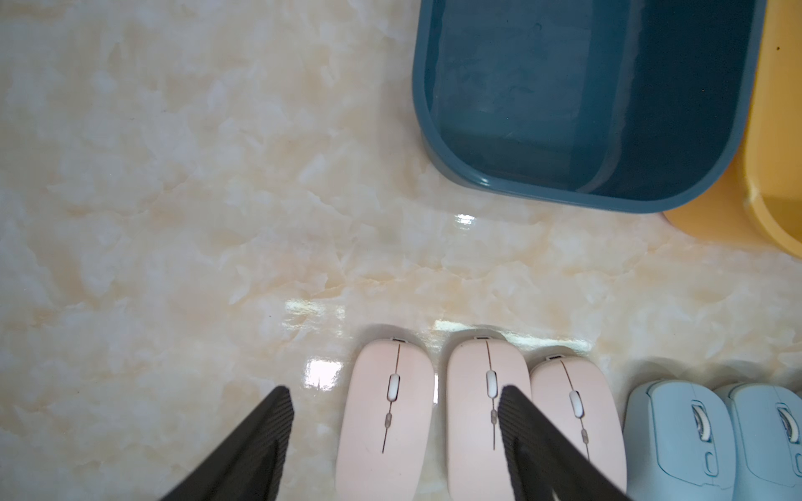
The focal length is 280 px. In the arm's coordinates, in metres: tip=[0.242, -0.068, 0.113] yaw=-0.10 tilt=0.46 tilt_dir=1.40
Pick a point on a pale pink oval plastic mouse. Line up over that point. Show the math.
Pale pink oval plastic mouse: pixel (385, 428)
Spot straight below the gripper: (393, 319)
Gap right in the picture ≈ -0.006 m
Gap up in the picture ≈ -0.060 m
Picture right, in the arm's axes = (cos(yaw), sin(yaw)) = (cos(-0.10), sin(-0.10)) = (0.995, -0.100)
Picture up, in the arm's axes = (-sin(yaw), cos(yaw)) = (0.100, 0.995)
Move = gap right × picture right + gap up × picture up = -0.006 × (0.995, -0.100) + (-0.060) × (0.100, 0.995) = (-0.012, -0.059) m
Goal = tip + move = (0.242, -0.068) + (-0.012, -0.059) = (0.230, -0.127) m
Length of the move = √((-0.012)² + (-0.059)²) = 0.060 m
Lined up to begin with (within 0.02 m)? 0.060 ≥ 0.02, so no
